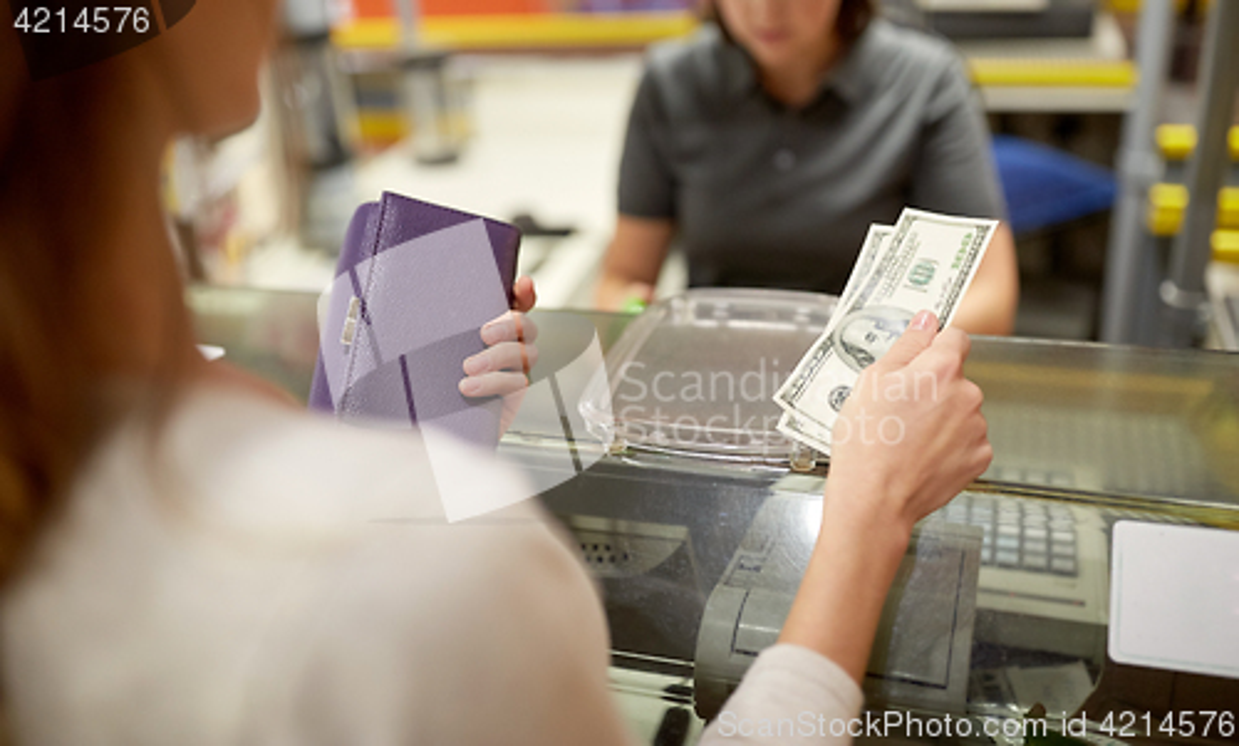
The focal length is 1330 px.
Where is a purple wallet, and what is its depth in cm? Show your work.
Position in the image: (412, 318)
Endpoints: (385, 427), (439, 206)
Span in pixels = sqrt((439 - 385)**2 + (427 - 206)**2) = 228 px
Actual span ~ 14.1 cm
Distance from the camera = focal length * actual span / span in pixels = 1330 * 14.1 / 228 = 82.2 cm
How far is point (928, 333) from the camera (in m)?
0.776
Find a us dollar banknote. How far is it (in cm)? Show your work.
Position in the image: (885, 313)
Endpoints: (786, 432), (967, 219)
Span in pixels = sqrt((967 - 786)**2 + (432 - 219)**2) = 280 px
Actual span ~ 17.0 cm
Distance from the camera = focal length * actual span / span in pixels = 1330 * 17.0 / 280 = 80.8 cm
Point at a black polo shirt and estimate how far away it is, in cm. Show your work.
Position in the image: (804, 154)
Endpoints: (620, 179), (987, 135)
Span in pixels = sqrt((987 - 620)**2 + (179 - 135)**2) = 370 px
Actual span ~ 36.7 cm
Distance from the camera = focal length * actual span / span in pixels = 1330 * 36.7 / 370 = 131.9 cm
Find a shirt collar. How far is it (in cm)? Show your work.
Position in the image: (833, 80)
Endpoints: (724, 73), (878, 63)
Span in pixels = sqrt((878 - 724)**2 + (73 - 63)**2) = 154 px
Actual span ~ 15.2 cm
Distance from the camera = focal length * actual span / span in pixels = 1330 * 15.2 / 154 = 131.3 cm
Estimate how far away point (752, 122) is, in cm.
135.9
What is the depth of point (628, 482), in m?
0.854
